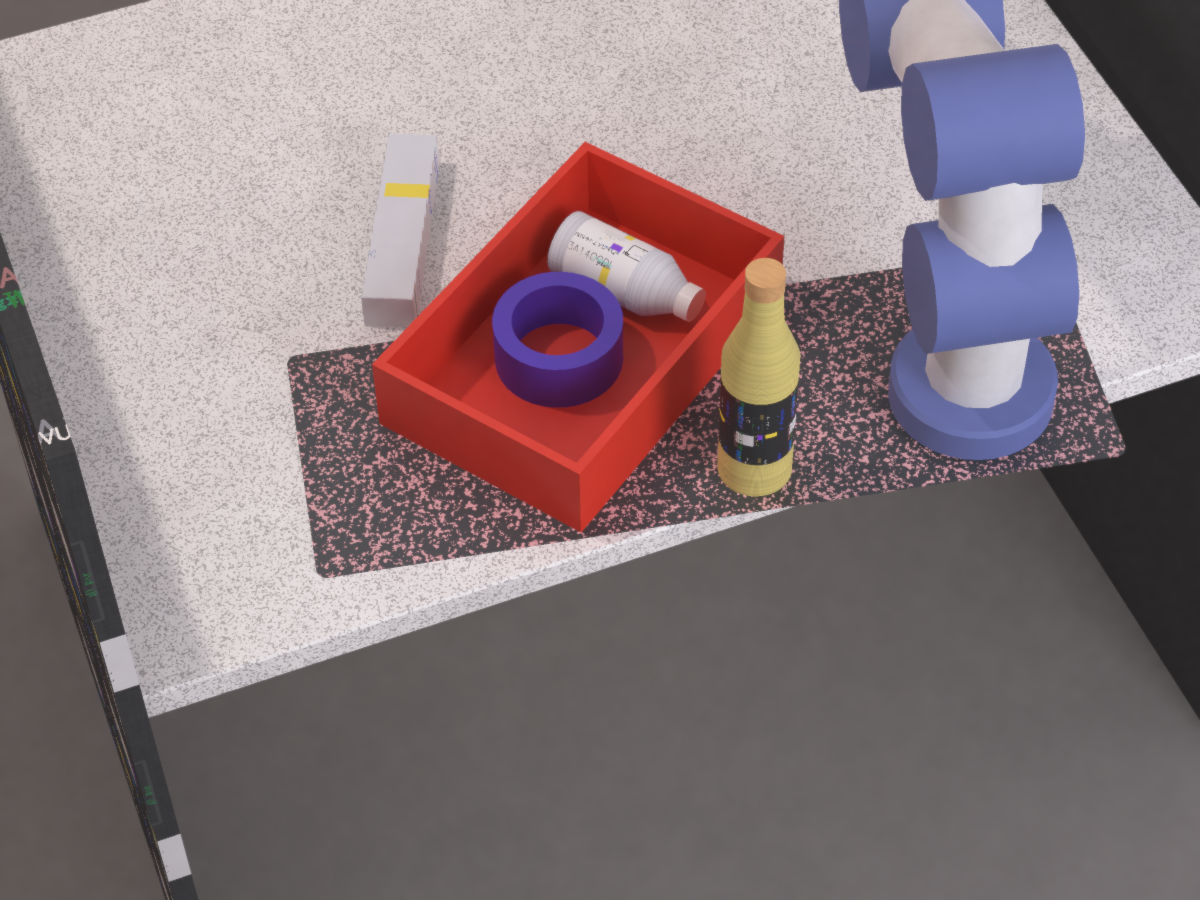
What's the camera's distance to the box located at (401,230) in feet?
=> Around 7.2 ft.
Work out how far the bottle located at (759,388) is from the camera's viewpoint. (Unit: feet)
=> Somewhere near 6.4 ft.
What's the length of the vector from the box located at (401,230) to the bottle located at (759,388) in feet?
=> It comes to 1.3 ft.
What's the depth of the spot at (960,213) in this frame in feet?
=> About 6.4 ft from the camera.
Quick one: how much further out is the spot at (431,824) than the spot at (679,201) in feet?
=> by 1.7 ft
Less than 20 ft between the lens and the spot at (641,706)?
=> Yes.
distance camera the spot at (1008,797)
(Unit: feet)
=> 8.9 ft or so.
Determine the distance from the spot at (638,204) to the spot at (431,824). (Unit: feet)
=> I get 2.6 ft.
